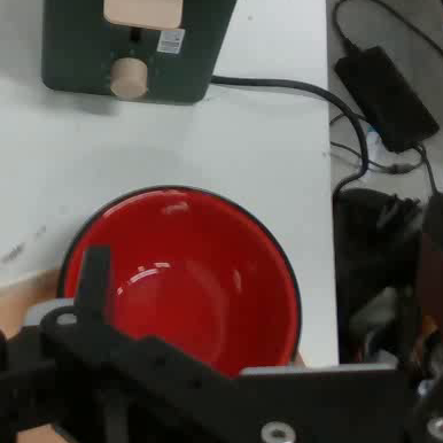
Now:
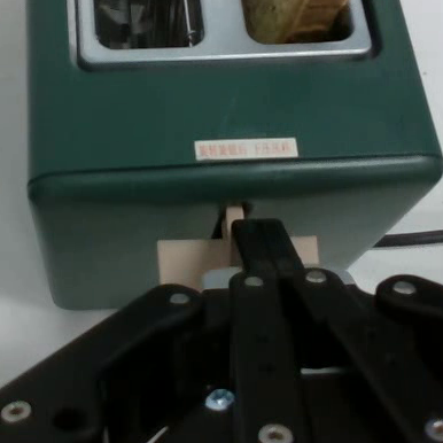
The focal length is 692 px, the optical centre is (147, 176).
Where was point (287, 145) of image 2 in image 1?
out of view
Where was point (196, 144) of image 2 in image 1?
out of view
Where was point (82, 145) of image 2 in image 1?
out of view
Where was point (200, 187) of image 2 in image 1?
out of view
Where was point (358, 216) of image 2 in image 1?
[206, 6]
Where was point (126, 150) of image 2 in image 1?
out of view
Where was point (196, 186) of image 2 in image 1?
out of view
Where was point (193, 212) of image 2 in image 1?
out of view
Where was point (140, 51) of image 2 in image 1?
out of view
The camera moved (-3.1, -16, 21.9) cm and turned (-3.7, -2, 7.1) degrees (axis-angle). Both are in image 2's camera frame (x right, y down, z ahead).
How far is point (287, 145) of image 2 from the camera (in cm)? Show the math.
Match in image 1: out of view, so can't triangulate
Estimated depth ≈ 20.3 cm
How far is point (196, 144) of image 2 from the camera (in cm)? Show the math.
Match in image 1: out of view, so can't triangulate
Estimated depth ≈ 20.1 cm
